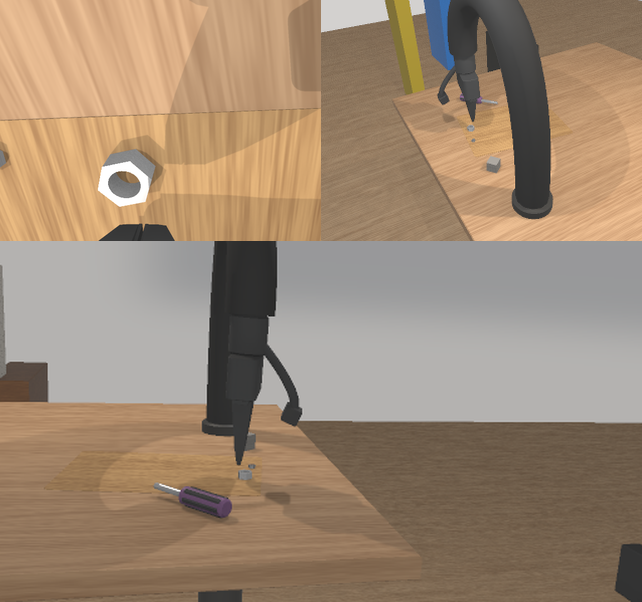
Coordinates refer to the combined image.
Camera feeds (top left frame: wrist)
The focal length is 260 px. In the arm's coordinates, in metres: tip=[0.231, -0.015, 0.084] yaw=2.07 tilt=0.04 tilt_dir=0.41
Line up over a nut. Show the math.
Nut: at (121, 187)
Going straight down, the gripper lands at: (154, 188)
Offset right in the picture ≈ -0.013 m
Offset up in the picture ≈ 0.004 m
Picture right, in the arm's axes = (cos(yaw), sin(yaw)) = (cos(2.07), sin(2.07)) = (-0.479, 0.878)
Picture up, in the arm's axes = (-sin(yaw), cos(yaw)) = (-0.878, -0.479)
Move = offset right × picture right + offset up × picture up = -0.013 × (-0.479, 0.878) + 0.004 × (-0.878, -0.479) = (0.003, -0.013) m
Goal = tip + move = (0.231, -0.015) + (0.003, -0.013) = (0.234, -0.028) m
Length of the move = √(0.003² + (-0.013)²) = 0.013 m
Already lined up (within 0.02 m)? 0.013 < 0.02, so yes
